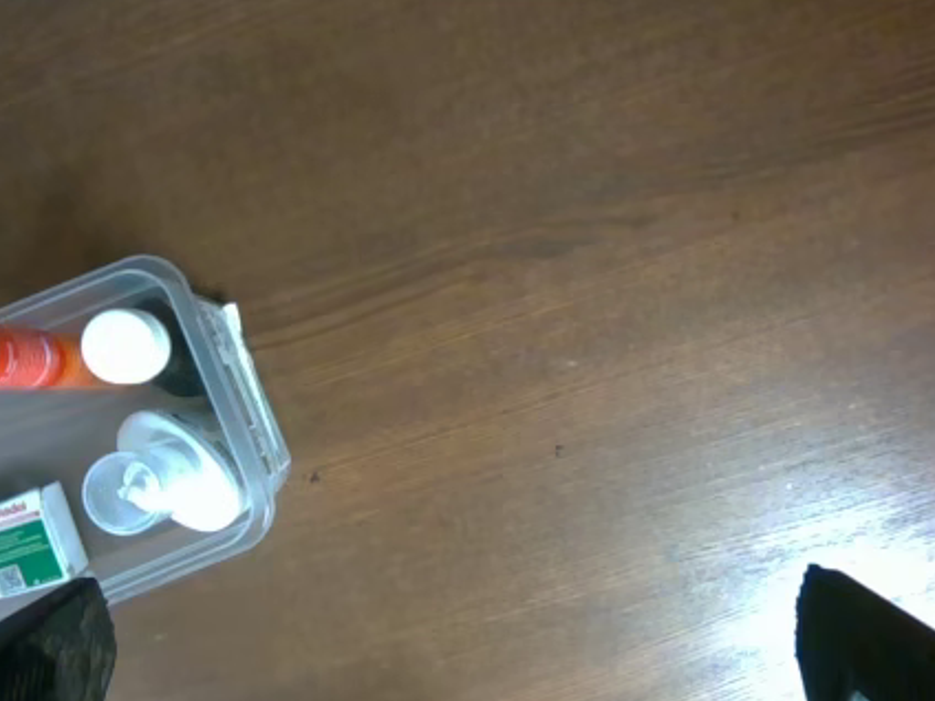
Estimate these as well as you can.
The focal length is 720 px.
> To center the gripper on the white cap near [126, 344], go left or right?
I'd say left.
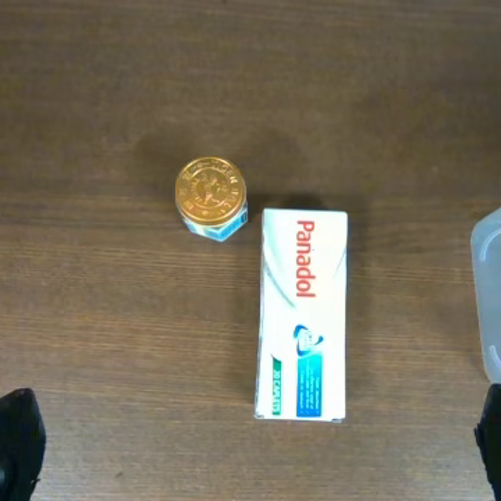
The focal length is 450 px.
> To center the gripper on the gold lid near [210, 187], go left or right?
I'd say left.
